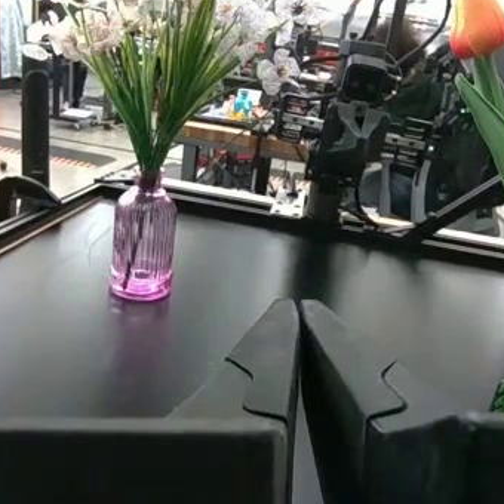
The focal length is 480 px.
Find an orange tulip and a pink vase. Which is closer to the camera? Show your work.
Orange tulip: at (481, 22), depth ≈ 25.4 cm
Pink vase: at (144, 221), depth ≈ 45.9 cm
Depths: 25.4 < 45.9
Closer: orange tulip
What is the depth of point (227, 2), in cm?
35.4
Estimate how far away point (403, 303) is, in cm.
55.9
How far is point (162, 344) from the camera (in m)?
0.409
